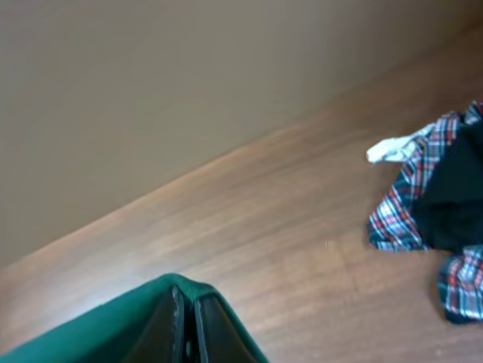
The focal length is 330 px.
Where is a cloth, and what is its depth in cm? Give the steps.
Pixel: (393, 235)
Opposite edges: (391, 250), (447, 114)
Apparent span = √((447 - 391)² + (250 - 114)²) = 147 px
Real span ≈ 22.8 cm
Distance = focal length × real span / apparent span = 330 × 22.8 / 147 = 51.2 cm
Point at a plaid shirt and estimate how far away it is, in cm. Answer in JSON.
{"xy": [478, 278], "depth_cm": 40.7}
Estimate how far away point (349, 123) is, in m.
0.648
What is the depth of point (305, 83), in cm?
63.6
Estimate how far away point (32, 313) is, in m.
0.783
